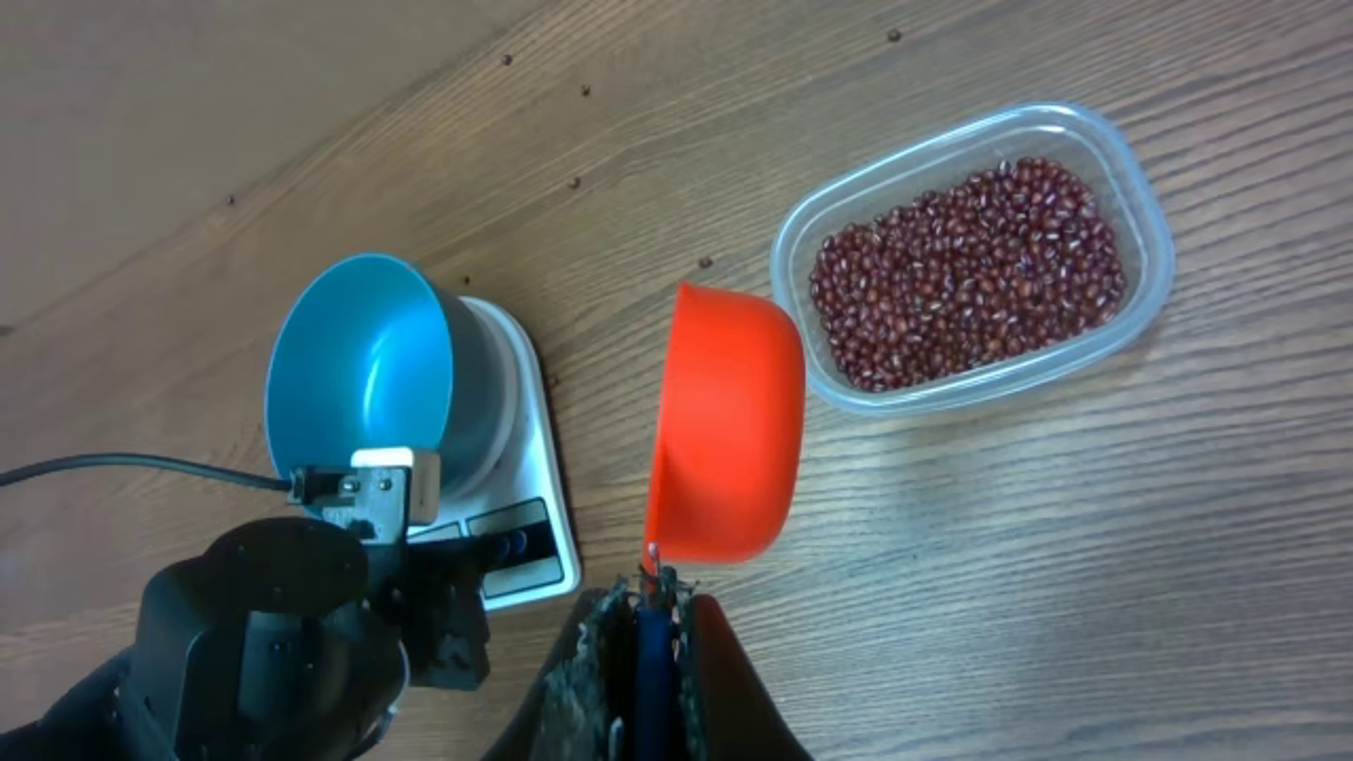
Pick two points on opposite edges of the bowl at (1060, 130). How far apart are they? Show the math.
True size ≈ 12.0 cm
Edges: (923, 142), (1022, 389)
Apparent size = √((1022 - 923)² + (389 - 142)²) = 266 px
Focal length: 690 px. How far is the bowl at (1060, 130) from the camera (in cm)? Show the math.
Depth = focal length · true size / apparent size = 690 · 12.0 / 266 = 31.1 cm
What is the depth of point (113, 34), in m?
0.49
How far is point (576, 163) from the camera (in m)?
0.49
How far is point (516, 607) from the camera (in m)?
0.46
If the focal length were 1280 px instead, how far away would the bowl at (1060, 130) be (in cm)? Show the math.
Depth = focal length · true size / apparent size = 1280 · 12.0 / 266 = 57.7 cm
